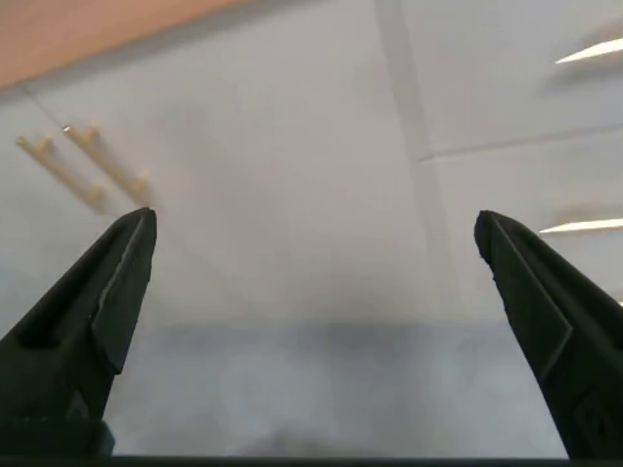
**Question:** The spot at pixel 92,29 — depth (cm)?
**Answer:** 43.9 cm

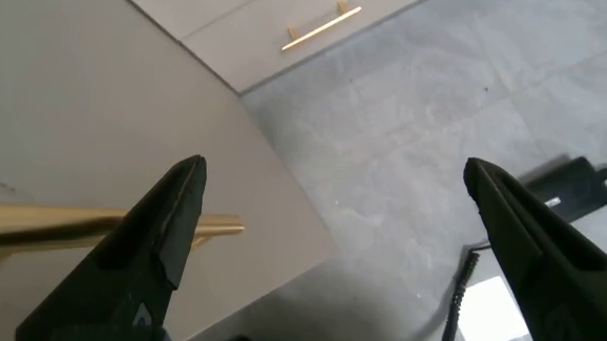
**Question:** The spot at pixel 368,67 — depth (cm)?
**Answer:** 77.9 cm

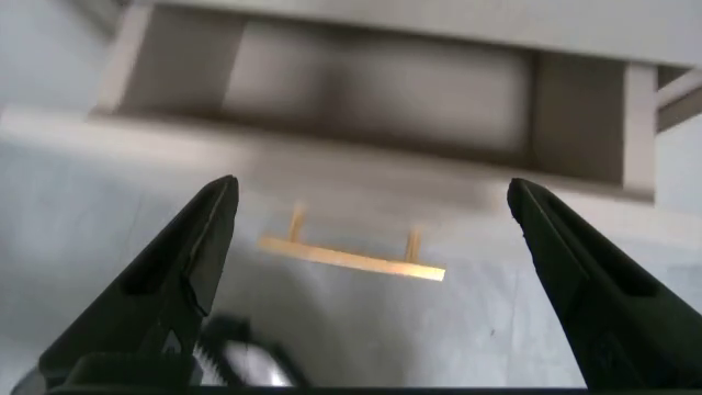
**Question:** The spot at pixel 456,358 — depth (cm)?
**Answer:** 64.7 cm

